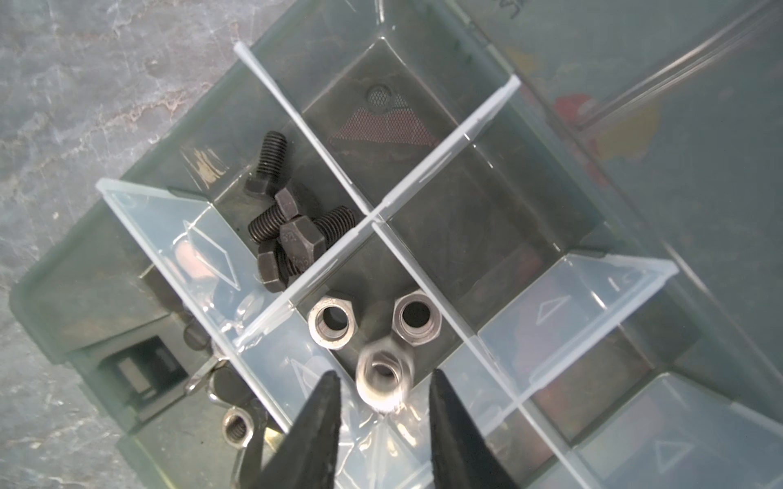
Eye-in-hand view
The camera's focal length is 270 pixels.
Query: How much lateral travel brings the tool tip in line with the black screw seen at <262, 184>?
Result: 56 mm left, approximately.
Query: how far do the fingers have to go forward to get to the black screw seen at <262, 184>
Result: Around 64 mm forward.
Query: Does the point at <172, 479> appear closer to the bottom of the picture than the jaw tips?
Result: Yes.
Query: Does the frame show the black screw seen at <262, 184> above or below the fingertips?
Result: The black screw seen at <262, 184> appears above the fingertips in the frame.
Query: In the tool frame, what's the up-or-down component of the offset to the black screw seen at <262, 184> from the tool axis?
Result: Should be 49 mm up.
